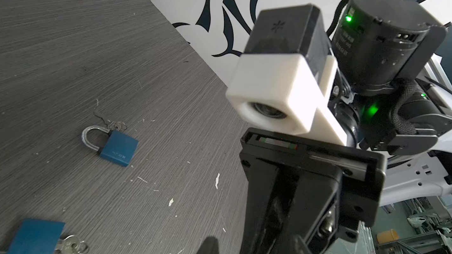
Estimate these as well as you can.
- If a plan requires the blue lock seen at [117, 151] to be left of the gripper in the camera view, is that requirement met?
= yes
- Explaining to a person looking back at the camera: is the textured blue padlock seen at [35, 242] on their left or right relative to the blue lock?
= right
- Is the statement 'the textured blue padlock is to the left of the gripper, as the camera sees it' true or false?
= true
